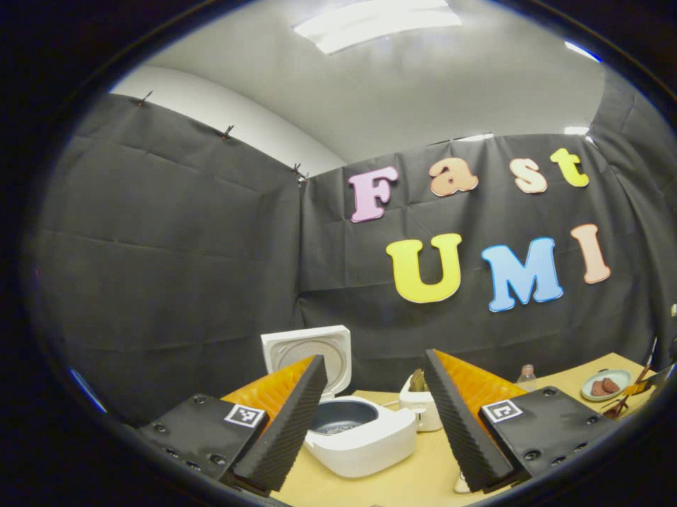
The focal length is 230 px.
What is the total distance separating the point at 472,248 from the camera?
0.862 meters

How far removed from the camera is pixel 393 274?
100.9 cm

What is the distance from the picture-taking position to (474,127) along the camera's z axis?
2082 mm

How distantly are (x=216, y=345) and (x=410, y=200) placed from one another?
1.204 meters

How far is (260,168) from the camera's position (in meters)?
1.230

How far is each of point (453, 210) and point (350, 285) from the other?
0.655m

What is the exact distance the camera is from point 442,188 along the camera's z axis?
39.96 inches

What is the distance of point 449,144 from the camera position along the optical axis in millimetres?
1056

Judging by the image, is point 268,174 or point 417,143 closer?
point 268,174

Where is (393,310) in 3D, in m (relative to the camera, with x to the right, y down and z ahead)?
(0.246, 0.297, 0.966)

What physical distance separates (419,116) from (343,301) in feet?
8.741

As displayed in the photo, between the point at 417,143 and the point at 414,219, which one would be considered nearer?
the point at 414,219

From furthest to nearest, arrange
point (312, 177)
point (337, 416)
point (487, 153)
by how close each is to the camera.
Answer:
point (312, 177) > point (487, 153) > point (337, 416)

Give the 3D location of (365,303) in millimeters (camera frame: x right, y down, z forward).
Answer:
(125, 269, 1039)

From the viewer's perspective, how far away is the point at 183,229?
772mm

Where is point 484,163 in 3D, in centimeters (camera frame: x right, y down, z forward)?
(74.8, -56.0, 91.7)

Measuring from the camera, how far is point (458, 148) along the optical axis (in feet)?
3.345

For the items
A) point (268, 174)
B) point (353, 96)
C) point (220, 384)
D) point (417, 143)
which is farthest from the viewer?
point (417, 143)

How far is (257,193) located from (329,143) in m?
2.385

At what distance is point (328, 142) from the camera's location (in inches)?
118.39

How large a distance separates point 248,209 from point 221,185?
215 mm

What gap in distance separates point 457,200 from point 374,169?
1.849 ft
